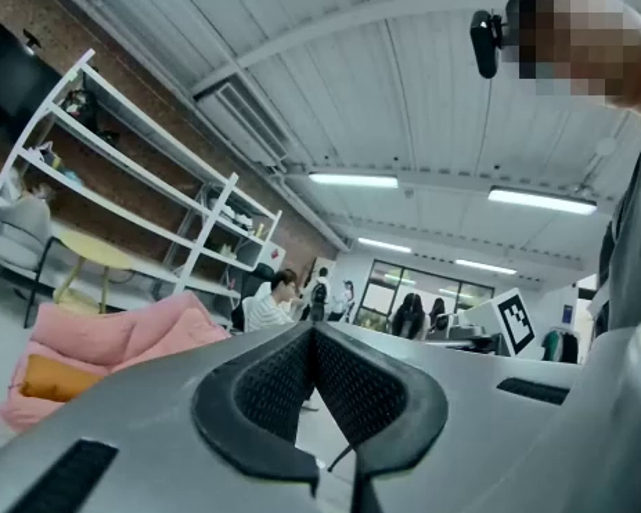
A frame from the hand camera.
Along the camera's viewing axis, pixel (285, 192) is 363 centimeters out.
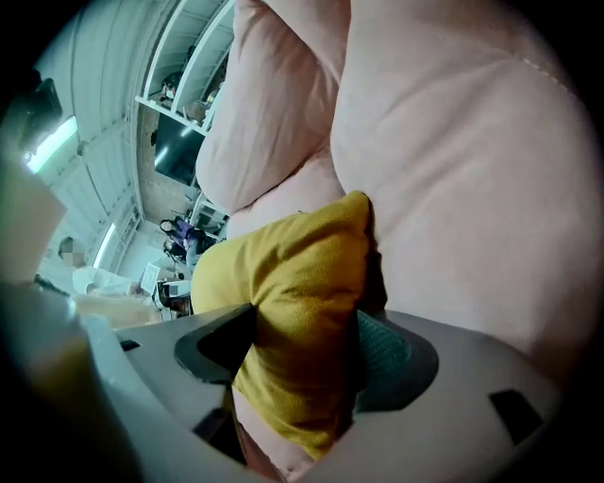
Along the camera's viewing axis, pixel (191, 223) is 241 centimeters out.
